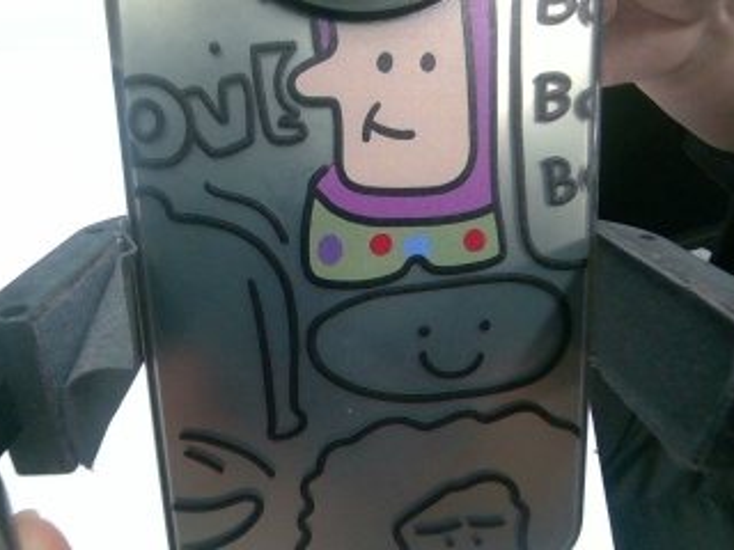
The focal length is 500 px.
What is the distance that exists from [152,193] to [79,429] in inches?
1.42

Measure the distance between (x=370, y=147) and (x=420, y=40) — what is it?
1.7 centimetres

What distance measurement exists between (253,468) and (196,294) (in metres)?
0.030

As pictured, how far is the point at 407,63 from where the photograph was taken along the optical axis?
0.243 feet

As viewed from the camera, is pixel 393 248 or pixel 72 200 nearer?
pixel 393 248

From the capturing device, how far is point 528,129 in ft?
0.262

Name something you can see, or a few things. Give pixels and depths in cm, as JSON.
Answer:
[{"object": "case", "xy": [358, 285], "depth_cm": 7.9}]

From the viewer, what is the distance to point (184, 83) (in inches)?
2.78

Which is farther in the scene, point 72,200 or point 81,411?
point 72,200

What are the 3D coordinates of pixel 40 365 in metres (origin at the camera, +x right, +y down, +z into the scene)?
(-0.041, 0.011, 0.060)

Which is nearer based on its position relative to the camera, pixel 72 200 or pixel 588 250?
pixel 588 250

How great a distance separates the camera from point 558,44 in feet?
0.260

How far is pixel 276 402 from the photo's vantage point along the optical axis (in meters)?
0.079

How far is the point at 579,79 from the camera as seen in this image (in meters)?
0.081

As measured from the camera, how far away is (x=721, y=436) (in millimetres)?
69

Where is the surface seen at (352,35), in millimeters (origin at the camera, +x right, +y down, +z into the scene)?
(-2, -35, 72)

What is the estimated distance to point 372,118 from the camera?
0.075m
